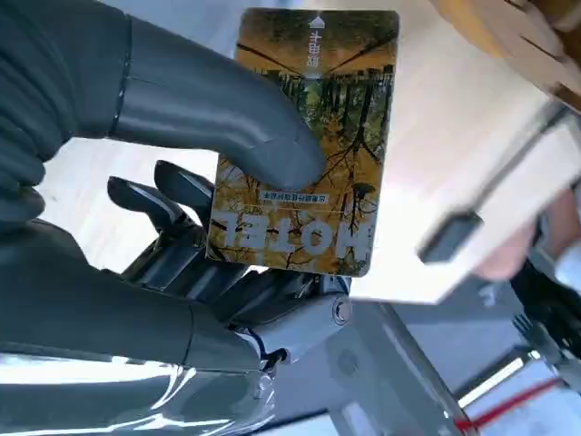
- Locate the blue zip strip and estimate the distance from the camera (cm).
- I can't answer that: there isn't a blue zip strip in the photo.
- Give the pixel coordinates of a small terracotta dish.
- I don't see the small terracotta dish anywhere in the frame.
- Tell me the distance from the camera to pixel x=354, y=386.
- Pixel x=354, y=386 sits 141.0 cm from the camera.
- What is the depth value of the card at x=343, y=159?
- The distance from the camera to the card at x=343, y=159 comes out to 11.6 cm.
